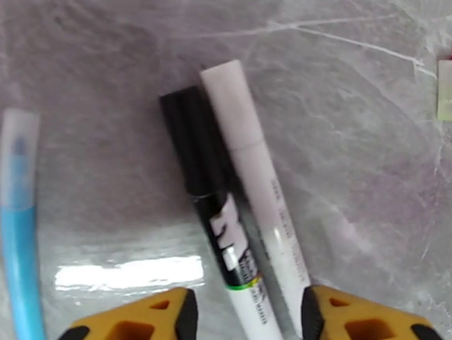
> From the camera's angle, does the blue pen at (20, 237) head right if it's pushed away from the white pen at (255, 183)?
No
> Measuring how far the black-ended pen at (209, 198) is from the blue pen at (20, 237), with the tape's end hooked on the blue pen at (20, 237), which way does the tape run across the photo: left or right?
Right
